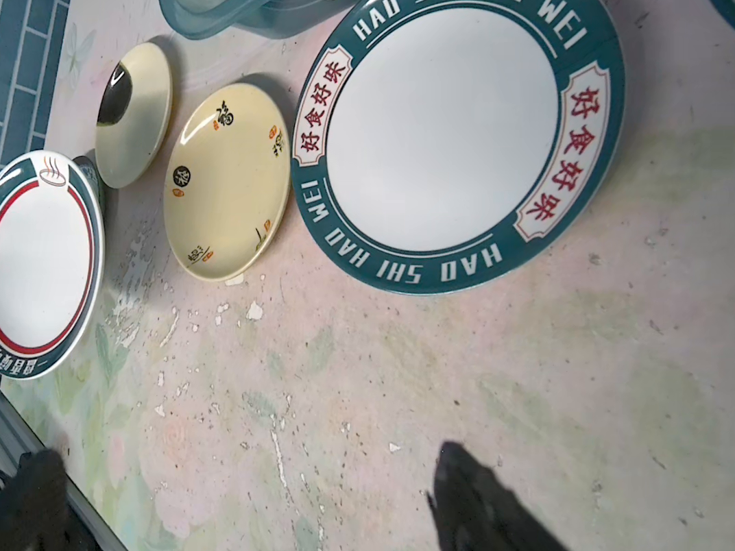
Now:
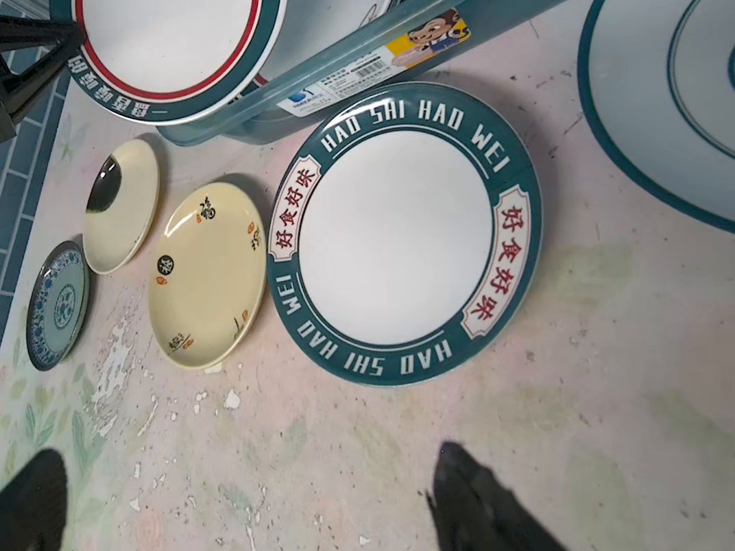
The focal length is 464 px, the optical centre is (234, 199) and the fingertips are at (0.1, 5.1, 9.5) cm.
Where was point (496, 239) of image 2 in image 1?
[562, 128]
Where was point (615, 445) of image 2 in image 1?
[692, 354]
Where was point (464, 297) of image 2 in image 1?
[519, 196]
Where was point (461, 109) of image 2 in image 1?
out of view
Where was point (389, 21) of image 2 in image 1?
out of view
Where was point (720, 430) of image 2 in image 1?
out of view
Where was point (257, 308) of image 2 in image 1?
[280, 217]
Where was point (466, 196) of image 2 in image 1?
[528, 80]
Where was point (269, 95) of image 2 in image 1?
out of view
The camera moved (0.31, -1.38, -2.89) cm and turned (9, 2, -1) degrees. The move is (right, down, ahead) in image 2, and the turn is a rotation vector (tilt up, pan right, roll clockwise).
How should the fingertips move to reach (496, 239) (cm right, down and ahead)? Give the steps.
Same point in image 1: (562, 128)
Lens distortion: small
With the camera's turn undone = (562, 128) rotated by (-9, -2, 1) degrees = (536, 208)
Disparity in x = 536 - 496 = 40 px
Pixels from centre = 536 - 234 = 302 px
Depth = (focal length · move right - pixels from centre · move ahead) / disparity = (464 · 0.31 - 302 · (-2.89)) / 40 = (143.84 - (-872.78)) / 40 = 1016.62 / 40 = 25.4 cm
Right of the camera = (x - centre x) · depth / focal length = (496 - 234) · 25.4 / 464 = 14.3 cm
Down from the camera = (y - centre y) · depth / focal length = (239 - 199) · 25.4 / 464 = 2.2 cm
Offset = (right, down, depth) - fingertips = (14.3, 2.2, 25.4) - (0.1, 5.1, 9.5) = (14.2, -2.9, 15.9) cm
Is that point where the fingertips would close? no
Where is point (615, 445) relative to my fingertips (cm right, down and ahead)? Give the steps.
Same point in image 1: (692, 354)
Lens distortion: small
With the camera's turn undone = (692, 354) rotated by (-9, -2, 1) degrees = (687, 442)
Disparity in x = 687 - 615 = 72 px
Pixels from centre = 687 - 234 = 453 px
Depth = (focal length · move right - pixels from centre · move ahead) / disparity = (464 · 0.31 - 453 · (-2.89)) / 72 = (143.84 - (-1309.17)) / 72 = 1453.01 / 72 = 20.2 cm
Right of the camera ≈ 16.7 cm
Down from the camera ≈ 10.0 cm
Offset = (right, down, depth) - fingertips = (16.7, 10.0, 20.2) - (0.1, 5.1, 9.5) = (16.6, 4.9, 10.7) cm
Is that point where the fingertips would close? no
